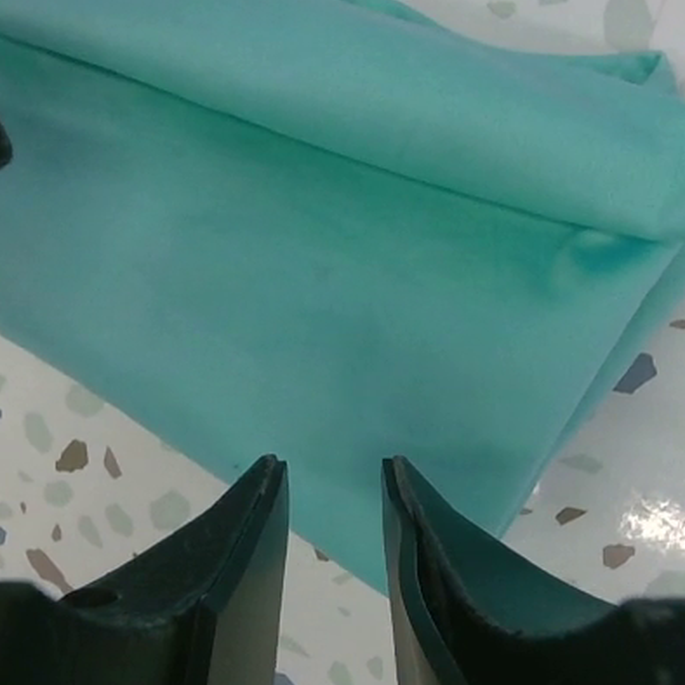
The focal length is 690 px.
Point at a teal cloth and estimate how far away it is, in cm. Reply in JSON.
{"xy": [327, 232], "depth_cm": 19.9}
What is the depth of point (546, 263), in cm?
17.6
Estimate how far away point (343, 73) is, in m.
0.17
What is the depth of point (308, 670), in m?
0.28
